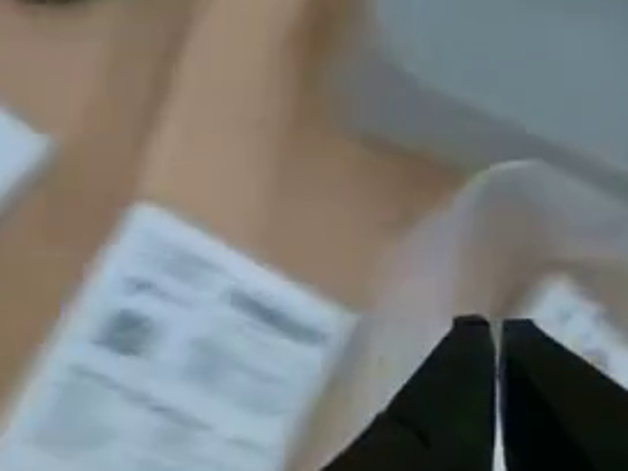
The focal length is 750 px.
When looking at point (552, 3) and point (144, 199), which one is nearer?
point (144, 199)

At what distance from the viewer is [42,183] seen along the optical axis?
256mm

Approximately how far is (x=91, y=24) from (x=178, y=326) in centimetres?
10.9

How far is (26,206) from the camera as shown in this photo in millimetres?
254

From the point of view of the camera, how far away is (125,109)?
270 mm

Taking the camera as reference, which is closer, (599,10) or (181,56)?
(181,56)

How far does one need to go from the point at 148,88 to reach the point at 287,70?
0.052 m

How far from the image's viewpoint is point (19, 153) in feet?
0.828

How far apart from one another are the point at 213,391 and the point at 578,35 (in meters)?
0.228

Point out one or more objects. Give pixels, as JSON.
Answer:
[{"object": "clear bin", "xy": [509, 252]}]

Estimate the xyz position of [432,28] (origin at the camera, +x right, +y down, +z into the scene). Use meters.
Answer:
(0.051, -0.088, 0.312)

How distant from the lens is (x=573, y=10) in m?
0.339

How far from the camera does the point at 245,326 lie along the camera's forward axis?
0.884 feet

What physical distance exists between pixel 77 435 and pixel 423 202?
15.0cm

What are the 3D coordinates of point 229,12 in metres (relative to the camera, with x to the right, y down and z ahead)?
(-0.031, -0.084, 0.287)

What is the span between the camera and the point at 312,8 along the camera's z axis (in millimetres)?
298

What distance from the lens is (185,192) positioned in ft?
0.894

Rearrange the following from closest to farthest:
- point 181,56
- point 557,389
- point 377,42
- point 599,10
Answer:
point 557,389 < point 377,42 < point 181,56 < point 599,10
